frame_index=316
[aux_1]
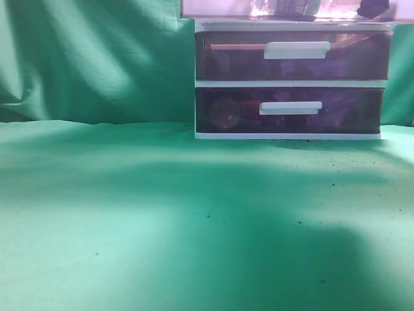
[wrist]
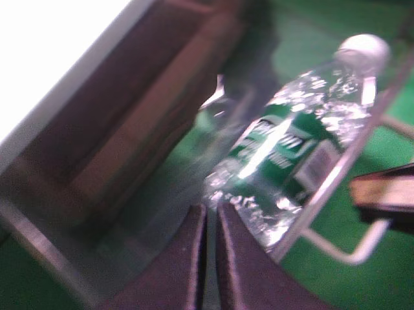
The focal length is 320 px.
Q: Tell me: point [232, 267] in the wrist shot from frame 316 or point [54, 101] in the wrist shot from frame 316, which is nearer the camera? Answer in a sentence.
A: When point [232, 267] in the wrist shot from frame 316 and point [54, 101] in the wrist shot from frame 316 are compared by distance to the camera, the closer is point [232, 267] in the wrist shot from frame 316.
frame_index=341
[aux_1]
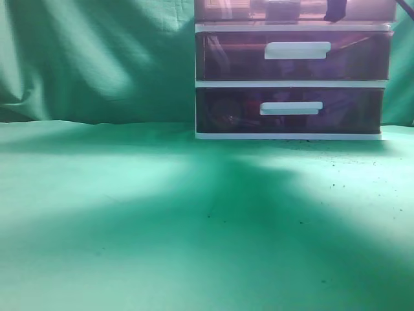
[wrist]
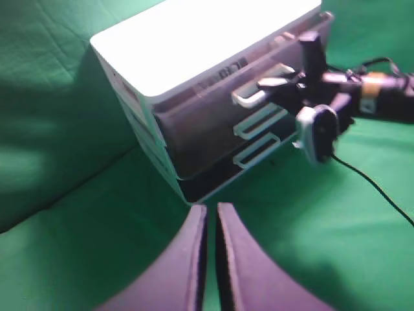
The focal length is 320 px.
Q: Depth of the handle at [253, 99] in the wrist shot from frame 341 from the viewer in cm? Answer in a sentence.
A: The estimated depth of the handle at [253, 99] in the wrist shot from frame 341 from the camera is 47 centimeters.
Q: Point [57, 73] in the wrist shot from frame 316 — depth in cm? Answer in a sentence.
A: Relative to the camera, point [57, 73] in the wrist shot from frame 316 sits at a depth of 20 centimeters.
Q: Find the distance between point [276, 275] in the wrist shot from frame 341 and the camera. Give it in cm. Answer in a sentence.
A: Point [276, 275] in the wrist shot from frame 341 has a depth from the camera of 7 centimeters.
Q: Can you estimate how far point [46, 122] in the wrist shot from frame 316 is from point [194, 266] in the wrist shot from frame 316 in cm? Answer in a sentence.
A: Point [194, 266] in the wrist shot from frame 316 and point [46, 122] in the wrist shot from frame 316 are 17 centimeters apart.
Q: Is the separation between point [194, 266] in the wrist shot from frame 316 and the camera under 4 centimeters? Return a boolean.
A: false
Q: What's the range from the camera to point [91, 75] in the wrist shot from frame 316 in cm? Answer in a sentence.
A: Point [91, 75] in the wrist shot from frame 316 has a depth from the camera of 22 centimeters.
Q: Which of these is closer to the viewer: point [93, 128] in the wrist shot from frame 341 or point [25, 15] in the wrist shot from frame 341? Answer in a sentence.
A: Of point [93, 128] in the wrist shot from frame 341 and point [25, 15] in the wrist shot from frame 341, the shallower in depth is point [25, 15] in the wrist shot from frame 341.
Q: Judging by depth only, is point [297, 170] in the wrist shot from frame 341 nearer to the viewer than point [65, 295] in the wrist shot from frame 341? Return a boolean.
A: false
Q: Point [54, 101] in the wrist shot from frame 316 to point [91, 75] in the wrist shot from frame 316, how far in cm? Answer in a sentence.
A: The distance of point [54, 101] in the wrist shot from frame 316 from point [91, 75] in the wrist shot from frame 316 is about 3 centimeters.
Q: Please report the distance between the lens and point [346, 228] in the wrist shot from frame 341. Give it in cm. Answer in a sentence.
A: In camera coordinates, point [346, 228] in the wrist shot from frame 341 has a depth of 57 centimeters.
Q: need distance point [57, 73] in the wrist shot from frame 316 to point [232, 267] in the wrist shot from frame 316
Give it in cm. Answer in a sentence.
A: A straight line from point [57, 73] in the wrist shot from frame 316 to point [232, 267] in the wrist shot from frame 316 would be 17 centimeters long.
